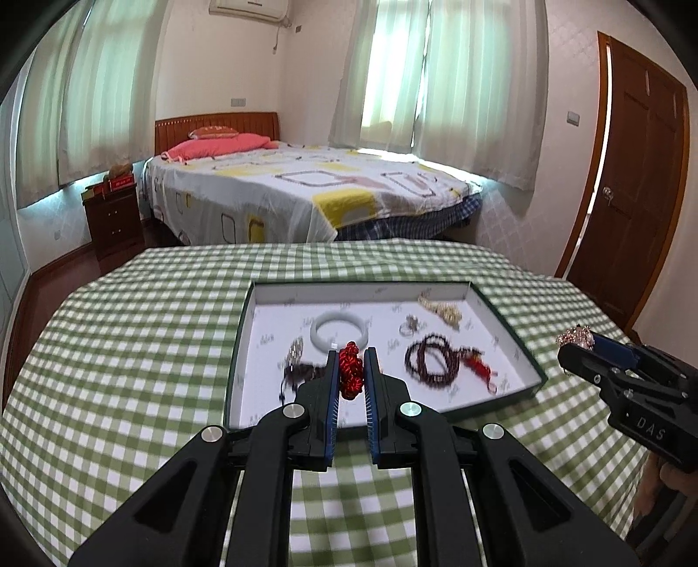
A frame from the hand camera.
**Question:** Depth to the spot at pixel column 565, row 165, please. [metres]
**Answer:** That's 1.131 metres.

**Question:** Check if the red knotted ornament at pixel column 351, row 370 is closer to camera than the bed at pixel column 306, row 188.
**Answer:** yep

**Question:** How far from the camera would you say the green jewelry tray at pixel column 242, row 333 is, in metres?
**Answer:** The depth is 0.270 metres.

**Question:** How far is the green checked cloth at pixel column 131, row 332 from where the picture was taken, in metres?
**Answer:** Around 0.269 metres.

